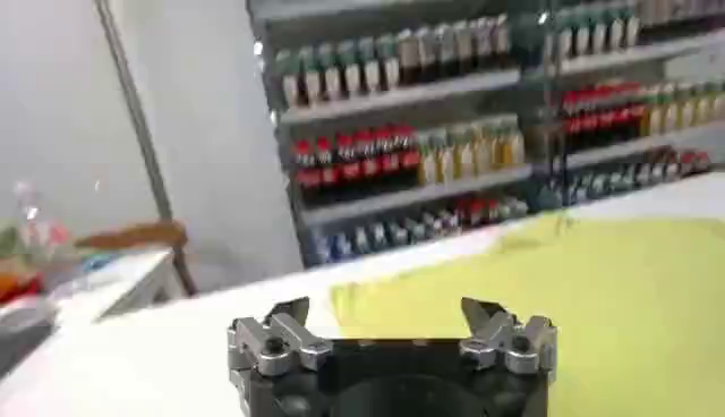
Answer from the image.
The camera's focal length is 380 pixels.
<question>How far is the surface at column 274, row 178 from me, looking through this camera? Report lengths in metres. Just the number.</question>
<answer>1.82</answer>
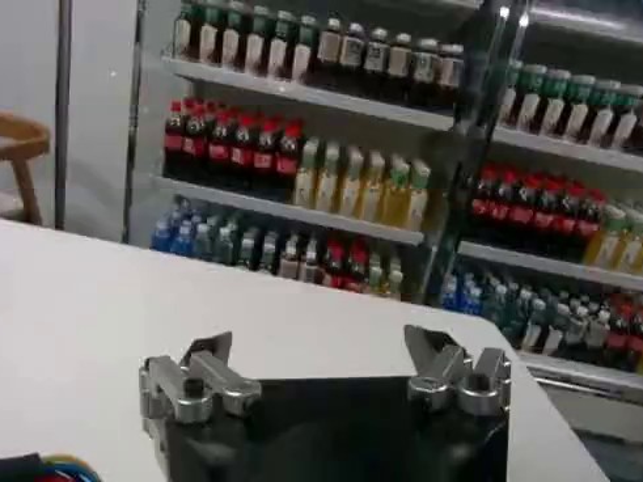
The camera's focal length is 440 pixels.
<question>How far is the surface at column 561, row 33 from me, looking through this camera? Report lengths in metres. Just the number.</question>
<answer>1.28</answer>
